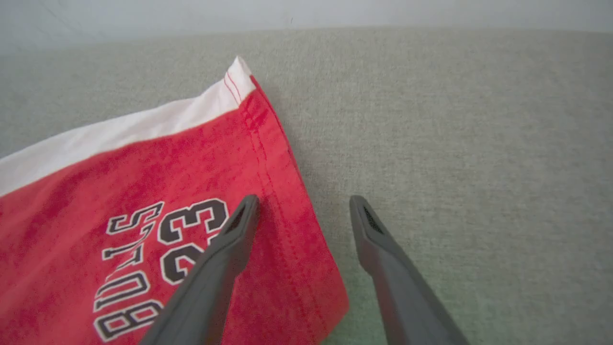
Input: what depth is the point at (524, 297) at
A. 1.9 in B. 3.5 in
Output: B
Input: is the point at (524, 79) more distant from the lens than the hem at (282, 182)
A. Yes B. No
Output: A
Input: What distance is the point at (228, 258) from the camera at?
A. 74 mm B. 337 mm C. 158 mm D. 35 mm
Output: A
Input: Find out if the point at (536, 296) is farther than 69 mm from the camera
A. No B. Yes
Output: B
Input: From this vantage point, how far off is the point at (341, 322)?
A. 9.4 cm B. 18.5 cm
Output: A
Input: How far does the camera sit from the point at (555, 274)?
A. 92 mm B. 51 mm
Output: A
